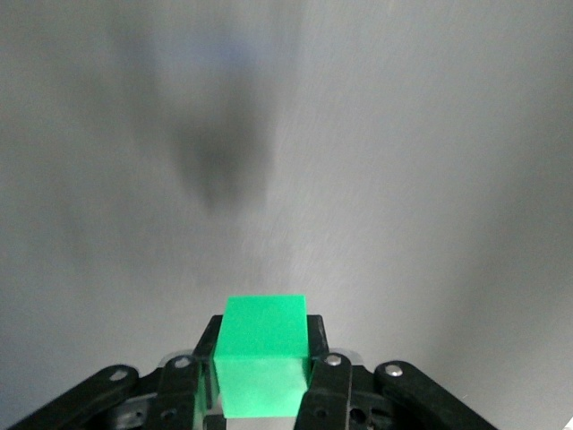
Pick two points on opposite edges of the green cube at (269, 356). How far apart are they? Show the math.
True size: about 3.4 cm
Opposite edges: (214, 356), (308, 356)
Apparent size = 308 - 214 = 94 px
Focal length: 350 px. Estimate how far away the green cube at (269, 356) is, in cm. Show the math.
Depth = focal length * true size / apparent size = 350 * 3.4 / 94 = 12.7 cm
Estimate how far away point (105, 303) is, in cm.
23.7
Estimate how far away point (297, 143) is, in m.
0.197
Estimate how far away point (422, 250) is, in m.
0.246
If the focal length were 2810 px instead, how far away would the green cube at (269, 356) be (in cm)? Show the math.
Depth = focal length * true size / apparent size = 2810 * 3.4 / 94 = 101.6 cm
